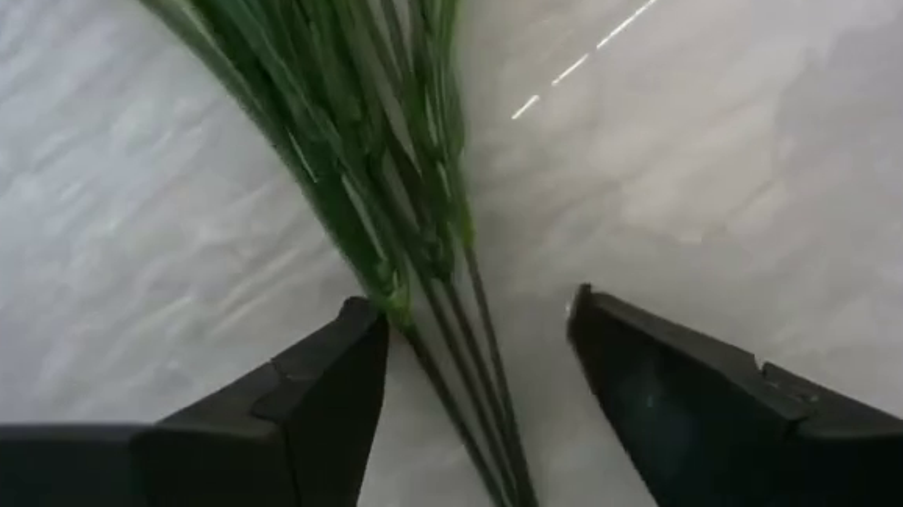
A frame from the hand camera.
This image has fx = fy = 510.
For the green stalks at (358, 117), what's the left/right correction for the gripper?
The arm's lateral step to align the jaws with the green stalks at (358, 117) is 29 millimeters to the left.

